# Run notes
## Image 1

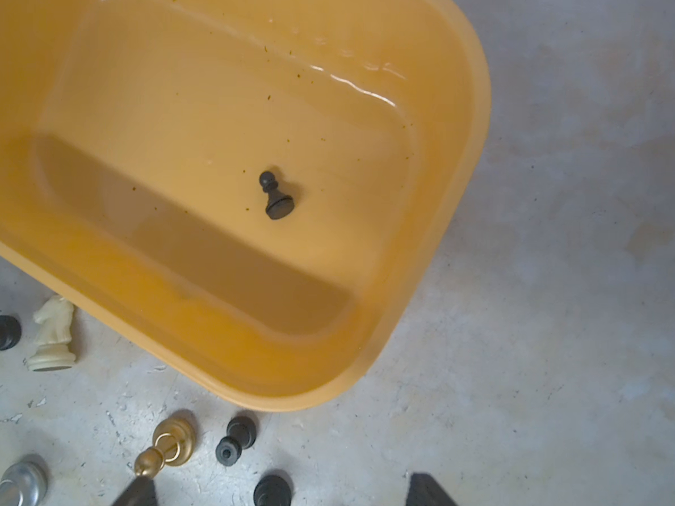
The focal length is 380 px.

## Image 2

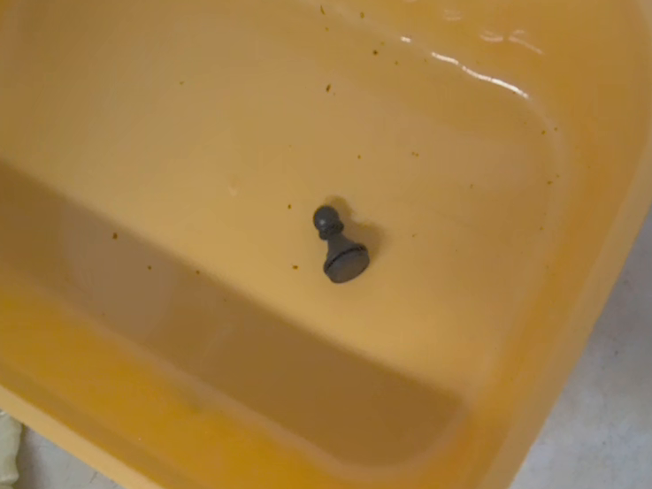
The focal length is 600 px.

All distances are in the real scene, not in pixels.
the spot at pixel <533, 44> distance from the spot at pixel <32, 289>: 19.3 cm
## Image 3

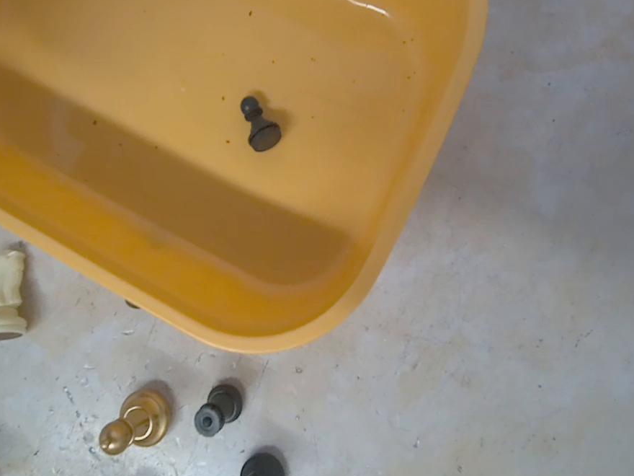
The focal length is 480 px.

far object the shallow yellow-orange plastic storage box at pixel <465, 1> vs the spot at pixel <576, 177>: The spot at pixel <576, 177>
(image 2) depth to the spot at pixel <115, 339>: 22.1 cm
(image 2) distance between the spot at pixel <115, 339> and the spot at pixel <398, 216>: 11.1 cm
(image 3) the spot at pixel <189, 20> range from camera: 23.5 cm
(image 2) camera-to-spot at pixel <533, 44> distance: 19.2 cm
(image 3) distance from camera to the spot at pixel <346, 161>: 22.5 cm
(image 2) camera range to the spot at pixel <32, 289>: 23.2 cm
